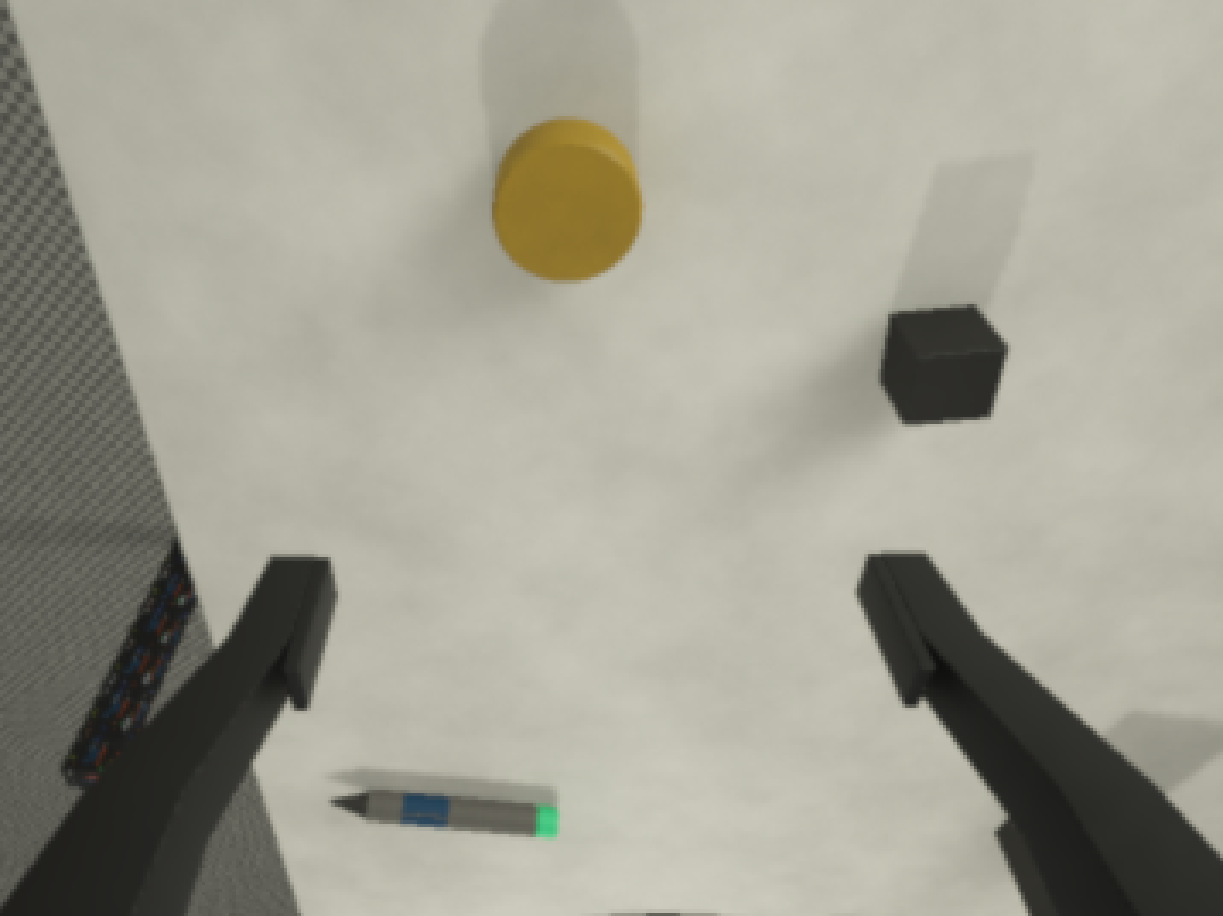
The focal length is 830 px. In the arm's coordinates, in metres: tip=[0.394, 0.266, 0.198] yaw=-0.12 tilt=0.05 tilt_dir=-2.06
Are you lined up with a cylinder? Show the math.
Cylinder: at (568, 199)
Where the gripper would land: (577, 213)
Error right in the image ~ -0.003 m
Error up in the image ~ 0.005 m
Image right, in the arm's axes = (cos(yaw), sin(yaw)) = (cos(-0.12), sin(-0.12)) = (0.993, -0.120)
Image up, in the arm's axes = (-sin(yaw), cos(yaw)) = (0.120, 0.993)
Move = error right * image right + error up * image up = -0.003 * (0.993, -0.120) + 0.005 * (0.120, 0.993) = (-0.002, 0.005) m
Goal = tip + move = (0.394, 0.266) + (-0.002, 0.005) = (0.392, 0.271) m
Length of the move = sqrt((-0.002)**2 + 0.005**2) = 0.005 m
Lined up (within 0.02 m)? 0.005 < 0.02, so yes
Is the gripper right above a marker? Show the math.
Marker: at (452, 811)
Where the gripper would land: (577, 213)
Error right in the image ~ -0.067 m
Error up in the image ~ -0.382 m
Image right, in the arm's axes = (cos(yaw), sin(yaw)) = (cos(-0.12), sin(-0.12)) = (0.993, -0.120)
Image up, in the arm's axes = (-sin(yaw), cos(yaw)) = (0.120, 0.993)
Move = error right * image right + error up * image up = -0.067 * (0.993, -0.120) + (-0.382) * (0.120, 0.993) = (-0.112, -0.371) m
Goal = tip + move = (0.394, 0.266) + (-0.112, -0.371) = (0.282, -0.105) m
Length of the move = sqrt((-0.112)**2 + (-0.371)**2) = 0.388 m
Lined up (within 0.02 m)? 0.388 >= 0.02, so no
